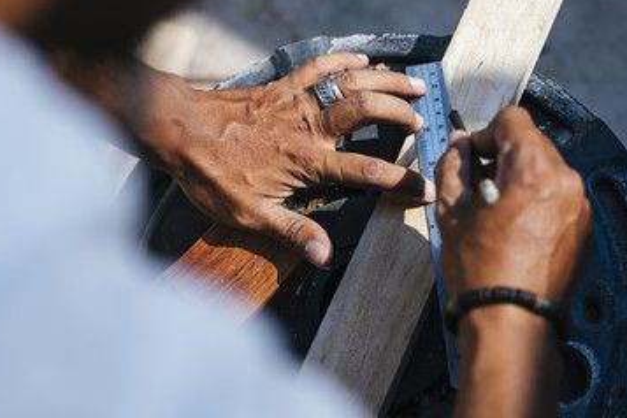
### How long is the black beaded bracelet located at (504, 297)?
Options: 67 mm | 118 mm
67 mm

### Could you estimate how far the wooden plank located at (403, 227) is from the camera?
Options: 325 mm | 686 mm
686 mm

### For this image, determine the depth of the black beaded bracelet located at (504, 297).
Options: 575 mm | 361 mm
575 mm

